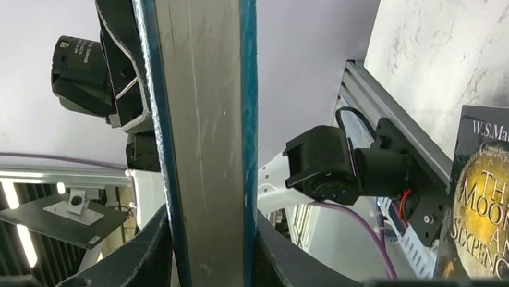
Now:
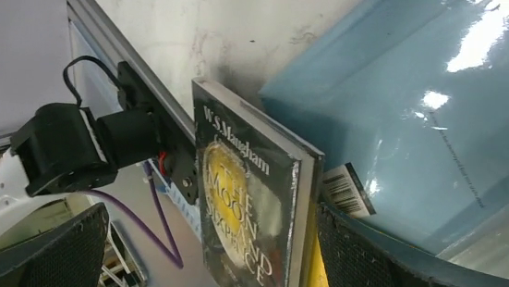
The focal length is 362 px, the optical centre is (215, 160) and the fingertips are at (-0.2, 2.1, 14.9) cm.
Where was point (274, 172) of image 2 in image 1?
out of view
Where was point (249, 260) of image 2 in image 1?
[501, 267]
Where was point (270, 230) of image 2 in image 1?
out of view
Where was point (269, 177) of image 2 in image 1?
out of view
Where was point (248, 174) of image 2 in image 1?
out of view
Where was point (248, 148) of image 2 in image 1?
out of view
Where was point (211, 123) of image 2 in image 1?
[479, 134]
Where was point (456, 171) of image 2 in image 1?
out of view
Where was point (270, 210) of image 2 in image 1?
out of view
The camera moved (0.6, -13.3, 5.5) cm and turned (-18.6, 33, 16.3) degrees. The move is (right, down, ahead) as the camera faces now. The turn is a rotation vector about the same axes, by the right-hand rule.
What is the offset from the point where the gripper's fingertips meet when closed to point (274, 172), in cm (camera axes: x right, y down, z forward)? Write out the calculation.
Match in image 1: out of view, so can't triangulate
Depth by eye ≈ 20.9 cm
Right of the camera = (x - centre x) * depth / focal length = (274 - 215) * 20.9 / 362 = 3.4 cm
Down from the camera = (y - centre y) * depth / focal length = (172 - 160) * 20.9 / 362 = 0.7 cm
From the fingertips = (right, down, depth) - fingertips = (3.4, 0.7, 20.9) - (-0.2, 2.1, 14.9) = (3.6, -1.4, 6.0) cm
Would closing now pinch that exact spot? no
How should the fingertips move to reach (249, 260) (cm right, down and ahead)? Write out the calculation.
Match in image 1: (501, 267)
Lens distortion: small
With the camera's turn undone = (501, 267) rotated by (18.6, -33, -16.3) degrees = (247, 96)
Parallax in y = 96 - 260 = -164 px
Pixels from centre = 96 - 160 = -64 px
Depth = (focal length * move down - pixels from centre * move ahead) / parallax = (362 * (-13.3) - (-64) * 5.5) / (-164) = (-4814.6 - (-352)) / (-164) = -4462.6 / (-164) = 27.2 cm
Right of the camera = (x - centre x) * depth / focal length = (249 - 215) * 27.2 / 362 = 2.6 cm
Down from the camera = (y - centre y) * depth / focal length = (260 - 160) * 27.2 / 362 = 7.5 cm
From the fingertips = (right, down, depth) - fingertips = (2.6, 7.5, 27.2) - (-0.2, 2.1, 14.9) = (2.8, 5.4, 12.3) cm
Would closing now pinch that exact spot? no
